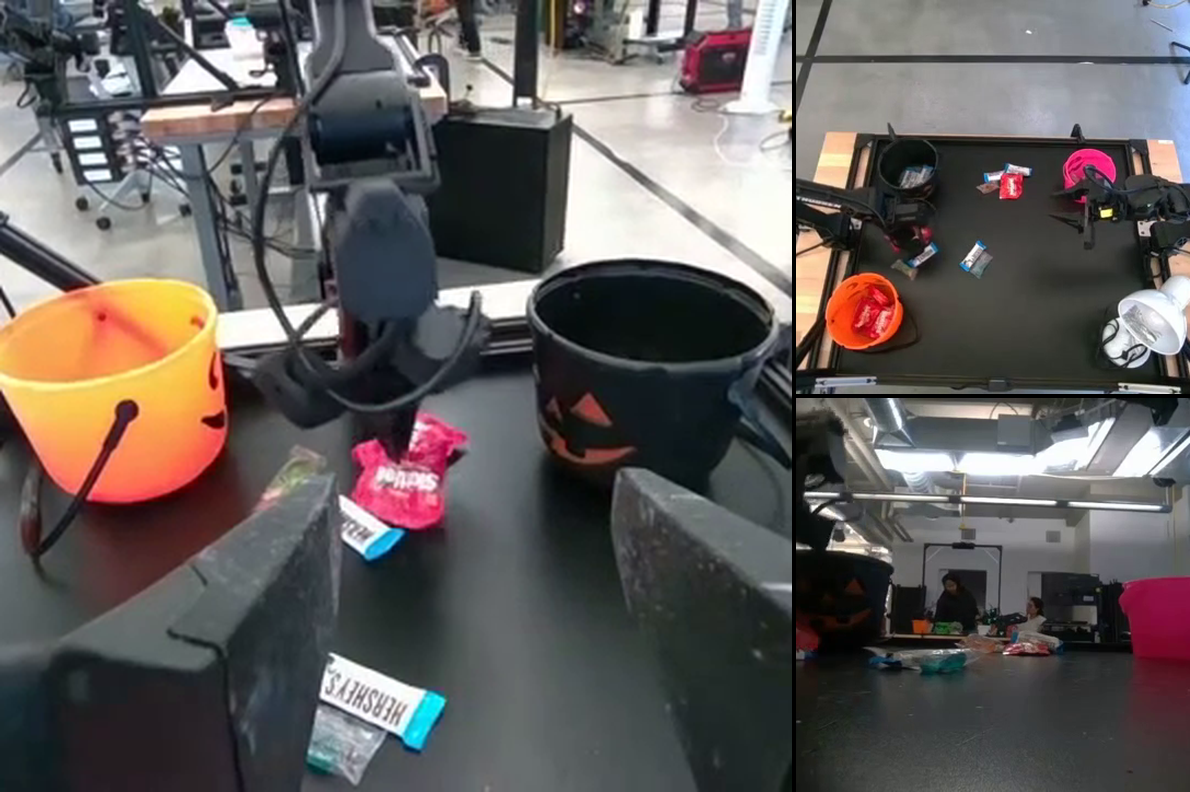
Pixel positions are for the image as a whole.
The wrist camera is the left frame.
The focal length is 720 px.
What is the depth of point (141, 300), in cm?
63.0
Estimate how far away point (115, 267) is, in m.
2.977
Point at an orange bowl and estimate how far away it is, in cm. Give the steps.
Position in the image: (126, 384)
Edges: (22, 431), (223, 382)
Apparent size = √((223 - 22)² + (431 - 382)²) = 207 px
Physical size ≈ 14.9 cm
Depth = focal length × physical size / apparent size = 720 × 14.9 / 207 = 51.8 cm
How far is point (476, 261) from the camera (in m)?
2.815
